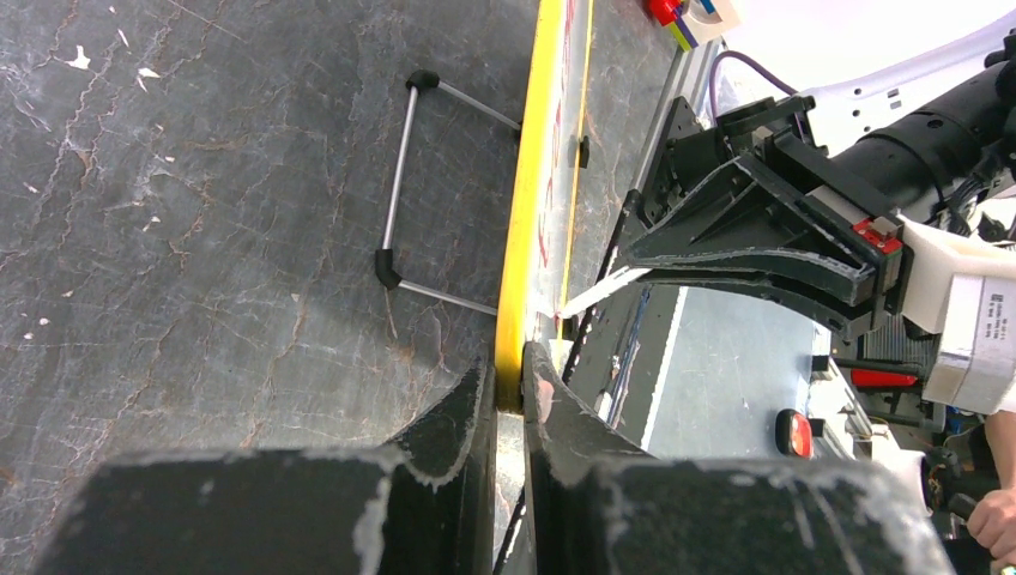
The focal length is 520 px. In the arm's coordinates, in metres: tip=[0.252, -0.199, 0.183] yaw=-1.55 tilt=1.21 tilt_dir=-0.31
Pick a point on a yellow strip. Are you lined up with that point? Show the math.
Yellow strip: at (509, 336)
Going straight down, the gripper lands at: (298, 374)
Gap right in the picture ≈ -0.017 m (measured parallel to the ground, though from here the point appears right of the landing spot)
Gap up in the picture ≈ 0.002 m
Picture right, in the arm's axes = (cos(yaw), sin(yaw)) = (cos(-1.55), sin(-1.55)) = (0.021, -1.000)
Picture up, in the arm's axes = (-sin(yaw), cos(yaw)) = (1.000, 0.021)
Move = gap right × picture right + gap up × picture up = -0.017 × (0.021, -1.000) + 0.002 × (1.000, 0.021) = (0.002, 0.017) m
New position = tip + move = (0.252, -0.199) + (0.002, 0.017) = (0.254, -0.182) m
Distance to move = √(0.002² + 0.017²) = 0.017 m
Lined up (within 0.02 m)? 0.017 < 0.02, so yes
